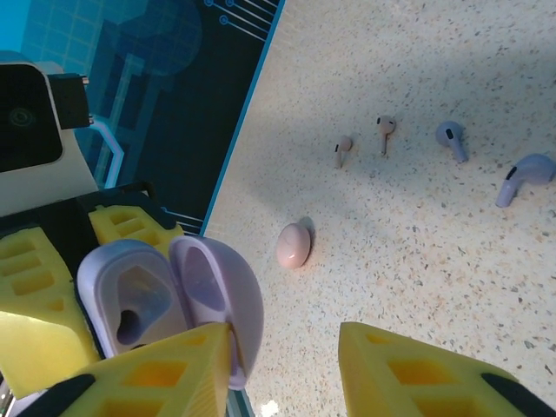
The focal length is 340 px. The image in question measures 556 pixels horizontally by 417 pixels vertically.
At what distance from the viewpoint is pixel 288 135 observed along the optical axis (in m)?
0.477

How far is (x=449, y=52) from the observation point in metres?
0.254

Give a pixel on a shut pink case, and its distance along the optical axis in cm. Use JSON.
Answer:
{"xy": [294, 246], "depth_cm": 34.9}

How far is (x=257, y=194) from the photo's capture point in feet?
1.717

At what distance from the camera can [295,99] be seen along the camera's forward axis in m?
0.488

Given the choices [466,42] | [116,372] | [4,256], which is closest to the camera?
[116,372]

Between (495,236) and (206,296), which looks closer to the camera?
(206,296)

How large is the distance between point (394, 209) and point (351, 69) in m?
0.193

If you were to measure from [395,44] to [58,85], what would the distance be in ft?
0.932

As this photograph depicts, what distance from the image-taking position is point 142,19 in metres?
0.651

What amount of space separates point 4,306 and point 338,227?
0.263 meters

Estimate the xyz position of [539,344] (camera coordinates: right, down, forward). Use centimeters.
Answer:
(12.2, 6.2, 15.9)

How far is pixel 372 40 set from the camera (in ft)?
1.152

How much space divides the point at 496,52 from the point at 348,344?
0.231 meters

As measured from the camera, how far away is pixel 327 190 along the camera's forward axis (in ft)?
1.156

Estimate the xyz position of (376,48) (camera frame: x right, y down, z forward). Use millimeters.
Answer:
(98, -165, 341)

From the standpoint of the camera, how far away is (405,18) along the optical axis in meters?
0.312

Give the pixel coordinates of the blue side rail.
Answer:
[241,122]

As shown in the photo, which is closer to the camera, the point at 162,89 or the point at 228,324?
the point at 228,324
